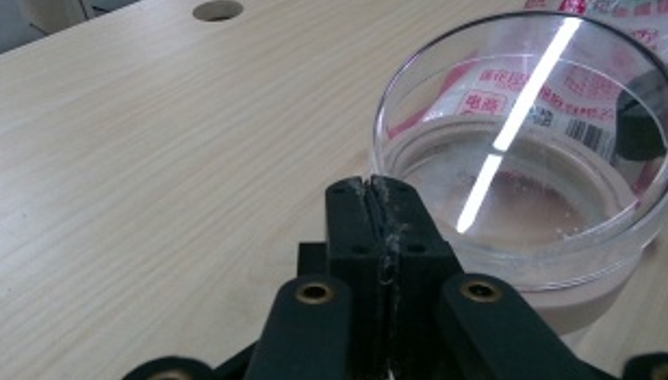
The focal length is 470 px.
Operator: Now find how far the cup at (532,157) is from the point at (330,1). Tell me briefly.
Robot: Looks like 362 mm.
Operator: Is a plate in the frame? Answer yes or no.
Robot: no
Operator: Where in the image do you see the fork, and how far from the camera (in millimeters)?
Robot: I can't answer that: there isn't a fork in the photo.
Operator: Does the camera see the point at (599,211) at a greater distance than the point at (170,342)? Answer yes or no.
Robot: no
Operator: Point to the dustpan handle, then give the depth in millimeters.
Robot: I can't spot any dustpan handle.
